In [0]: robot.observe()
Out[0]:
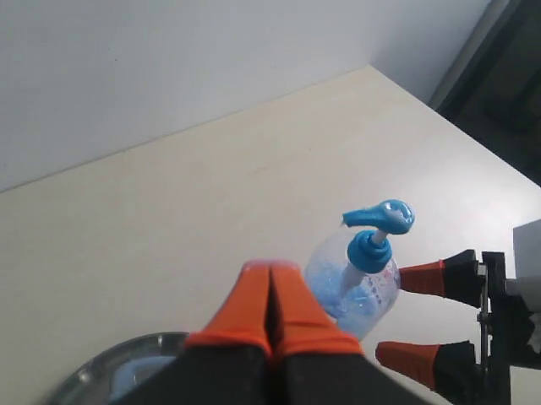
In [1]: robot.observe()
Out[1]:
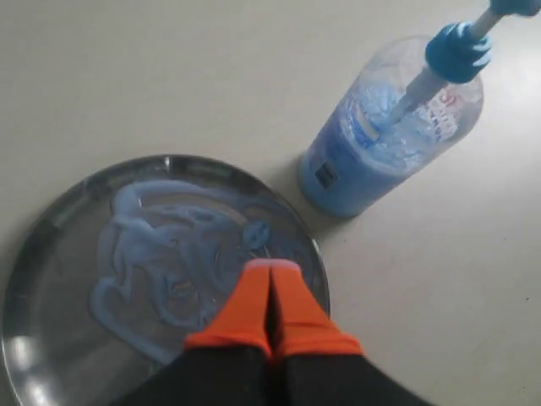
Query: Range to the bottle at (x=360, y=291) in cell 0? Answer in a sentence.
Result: It's roughly 14.3in from the lens.
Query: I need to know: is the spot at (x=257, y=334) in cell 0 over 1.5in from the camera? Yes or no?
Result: Yes.
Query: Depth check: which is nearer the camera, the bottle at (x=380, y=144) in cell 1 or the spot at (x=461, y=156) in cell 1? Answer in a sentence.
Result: The bottle at (x=380, y=144) in cell 1 is closest.
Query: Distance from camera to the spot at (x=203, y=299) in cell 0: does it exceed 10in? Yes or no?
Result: Yes.
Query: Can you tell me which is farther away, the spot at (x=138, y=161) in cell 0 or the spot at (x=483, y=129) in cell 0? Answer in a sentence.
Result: I think the spot at (x=483, y=129) in cell 0.
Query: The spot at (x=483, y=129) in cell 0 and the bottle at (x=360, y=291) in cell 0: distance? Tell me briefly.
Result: ~78.7in
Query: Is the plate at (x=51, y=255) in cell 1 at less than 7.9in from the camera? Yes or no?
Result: No.
